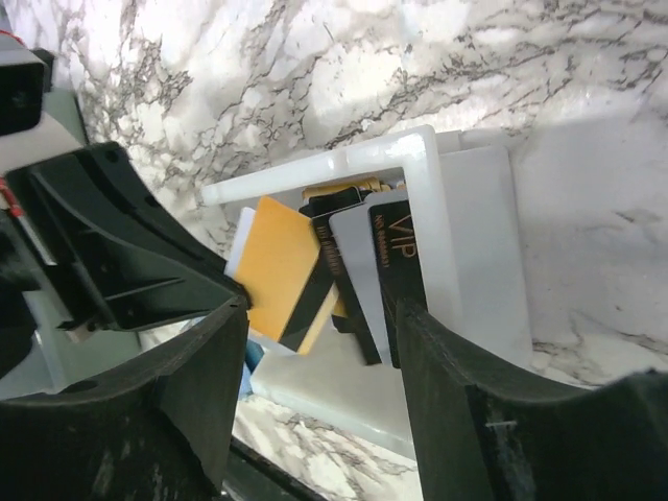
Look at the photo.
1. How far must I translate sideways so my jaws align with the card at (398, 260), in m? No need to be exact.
Right: 0.03 m
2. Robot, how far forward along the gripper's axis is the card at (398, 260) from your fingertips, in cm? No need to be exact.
Roughly 2 cm
